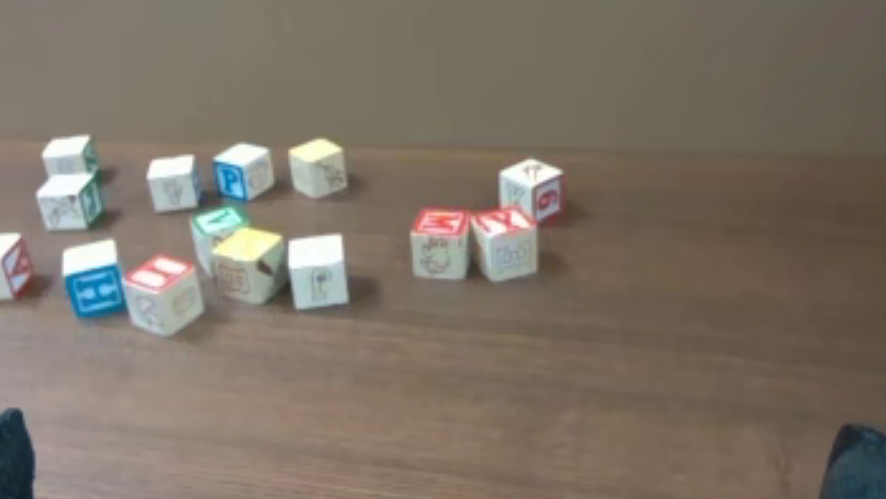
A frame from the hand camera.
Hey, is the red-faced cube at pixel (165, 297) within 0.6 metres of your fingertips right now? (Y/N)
Y
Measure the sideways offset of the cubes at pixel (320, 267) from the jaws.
left by 6.1 centimetres
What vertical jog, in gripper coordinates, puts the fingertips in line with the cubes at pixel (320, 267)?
down by 16.8 centimetres
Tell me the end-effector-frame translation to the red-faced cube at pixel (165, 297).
left by 14.2 centimetres, then down by 17.6 centimetres, then forward by 29.5 centimetres
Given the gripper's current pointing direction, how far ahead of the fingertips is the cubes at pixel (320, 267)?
31.4 centimetres
